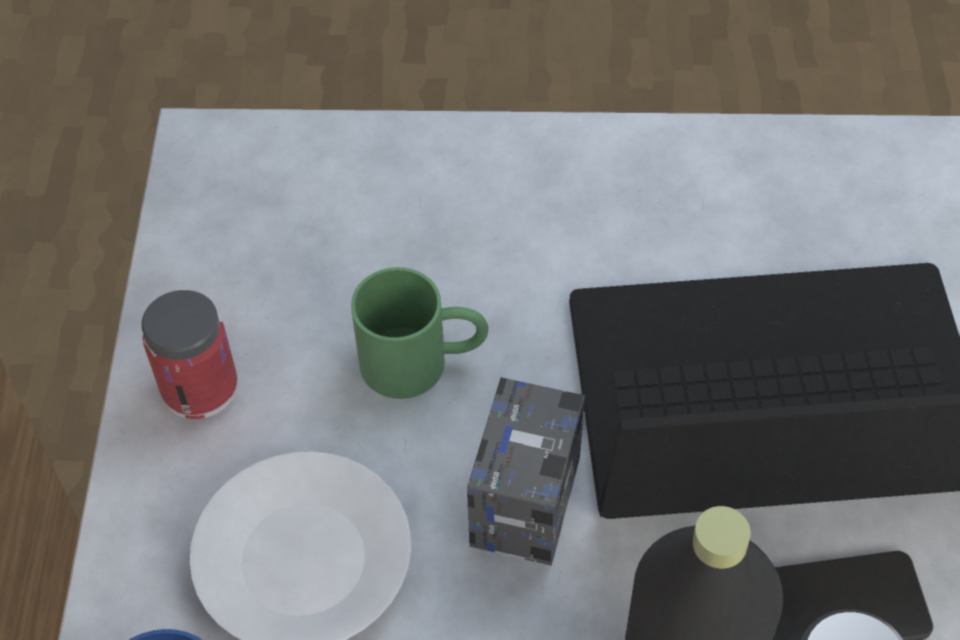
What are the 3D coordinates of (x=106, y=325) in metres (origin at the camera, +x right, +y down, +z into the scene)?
(-0.593, 0.009, 2.474)

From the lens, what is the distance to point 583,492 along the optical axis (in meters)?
1.219

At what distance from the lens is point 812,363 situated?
49.96 inches

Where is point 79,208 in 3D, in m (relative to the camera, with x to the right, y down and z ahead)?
(-0.672, -0.187, 2.611)

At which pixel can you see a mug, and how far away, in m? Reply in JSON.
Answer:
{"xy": [402, 315], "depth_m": 1.291}

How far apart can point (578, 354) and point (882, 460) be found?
0.271 m

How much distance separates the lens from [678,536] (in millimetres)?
906

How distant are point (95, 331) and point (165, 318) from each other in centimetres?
132.4

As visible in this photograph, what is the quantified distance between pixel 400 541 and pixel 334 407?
0.145 metres

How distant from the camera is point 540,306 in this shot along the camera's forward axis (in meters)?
1.321

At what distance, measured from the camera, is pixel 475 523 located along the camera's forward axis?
1.158m

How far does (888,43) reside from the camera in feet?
9.195

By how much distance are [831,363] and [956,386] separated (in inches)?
3.95

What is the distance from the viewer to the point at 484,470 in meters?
1.123

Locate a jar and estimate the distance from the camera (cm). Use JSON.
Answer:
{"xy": [189, 354], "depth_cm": 118.6}

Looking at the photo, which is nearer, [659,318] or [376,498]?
[376,498]

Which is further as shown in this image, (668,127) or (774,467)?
(668,127)

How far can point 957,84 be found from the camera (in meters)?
2.743
